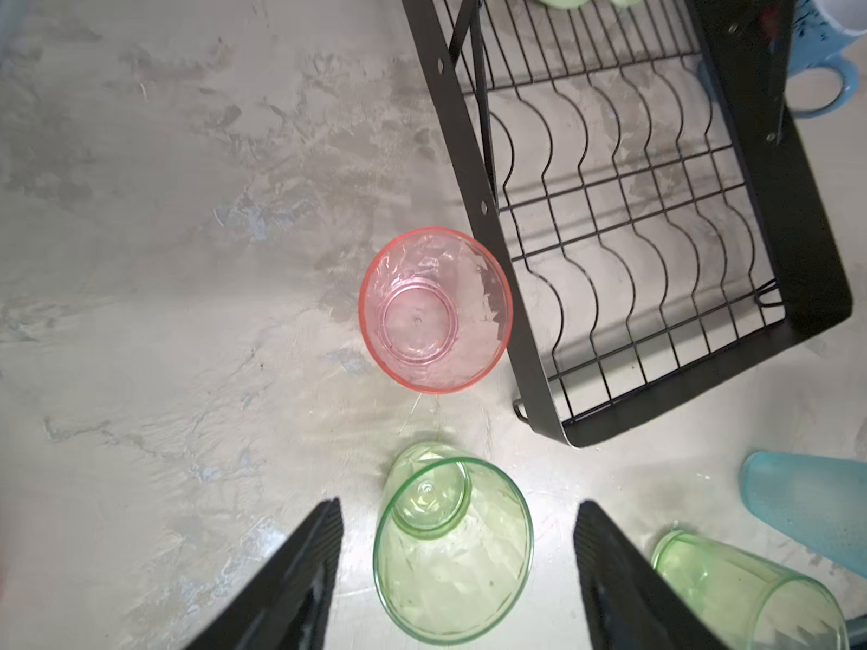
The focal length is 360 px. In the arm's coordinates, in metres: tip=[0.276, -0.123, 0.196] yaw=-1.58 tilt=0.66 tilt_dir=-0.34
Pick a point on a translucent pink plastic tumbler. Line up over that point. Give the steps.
Translucent pink plastic tumbler: pixel (435, 303)
Spot straight below the gripper: (399, 427)
Offset right in the picture ≈ 0.026 m
Offset up in the picture ≈ 0.088 m
Picture right, in the arm's axes = (cos(yaw), sin(yaw)) = (cos(-1.58), sin(-1.58)) = (-0.009, -1.000)
Picture up, in the arm's axes = (-sin(yaw), cos(yaw)) = (1.000, -0.009)
Move = offset right × picture right + offset up × picture up = 0.026 × (-0.009, -1.000) + 0.088 × (1.000, -0.009) = (0.088, -0.027) m
New position = tip + move = (0.276, -0.123) + (0.088, -0.027) = (0.364, -0.150) m
Distance to move = √(0.088² + (-0.027)²) = 0.092 m
Lined up to begin with (within 0.02 m)? 0.092 ≥ 0.02, so no
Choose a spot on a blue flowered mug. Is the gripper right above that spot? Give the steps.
Blue flowered mug: pixel (829, 23)
Spot straight below the gripper: (399, 427)
Offset right in the picture ≈ 0.307 m
Offset up in the picture ≈ 0.282 m
Picture right, in the arm's axes = (cos(yaw), sin(yaw)) = (cos(-1.58), sin(-1.58)) = (-0.009, -1.000)
Picture up, in the arm's axes = (-sin(yaw), cos(yaw)) = (1.000, -0.009)
Move = offset right × picture right + offset up × picture up = 0.307 × (-0.009, -1.000) + 0.282 × (1.000, -0.009) = (0.279, -0.310) m
New position = tip + move = (0.276, -0.123) + (0.279, -0.310) = (0.555, -0.433) m
Distance to move = √(0.279² + (-0.310)²) = 0.417 m
Lined up (within 0.02 m)? 0.417 ≥ 0.02, so no
